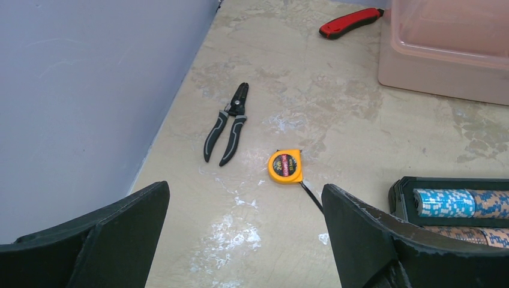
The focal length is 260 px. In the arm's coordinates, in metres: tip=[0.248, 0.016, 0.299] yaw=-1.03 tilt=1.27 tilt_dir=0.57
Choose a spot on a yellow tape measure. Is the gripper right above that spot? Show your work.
Yellow tape measure: at (283, 167)
Spot straight below the gripper: (266, 237)
Gap right in the picture ~ 0.031 m
Gap up in the picture ~ 0.108 m
Picture right, in the arm's axes = (cos(yaw), sin(yaw)) = (cos(-1.03), sin(-1.03)) = (0.515, -0.857)
Picture up, in the arm's axes = (-sin(yaw), cos(yaw)) = (0.857, 0.515)
Move = gap right * picture right + gap up * picture up = 0.031 * (0.515, -0.857) + 0.108 * (0.857, 0.515) = (0.109, 0.029) m
New position = tip + move = (0.248, 0.016) + (0.109, 0.029) = (0.357, 0.045) m
Distance to move = sqrt(0.109**2 + 0.029**2) = 0.113 m
Lined up (within 0.02 m)? 0.113 >= 0.02, so no
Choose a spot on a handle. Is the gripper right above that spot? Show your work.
Handle: at (240, 118)
Spot straight below the gripper: (266, 237)
Gap right in the picture ~ -0.046 m
Gap up in the picture ~ 0.209 m
Picture right, in the arm's axes = (cos(yaw), sin(yaw)) = (cos(-1.03), sin(-1.03)) = (0.515, -0.857)
Picture up, in the arm's axes = (-sin(yaw), cos(yaw)) = (0.857, 0.515)
Move = gap right * picture right + gap up * picture up = -0.046 * (0.515, -0.857) + 0.209 * (0.857, 0.515) = (0.155, 0.147) m
New position = tip + move = (0.248, 0.016) + (0.155, 0.147) = (0.403, 0.163) m
Distance to move = sqrt(0.155**2 + 0.147**2) = 0.214 m
Lined up (within 0.02 m)? 0.214 >= 0.02, so no
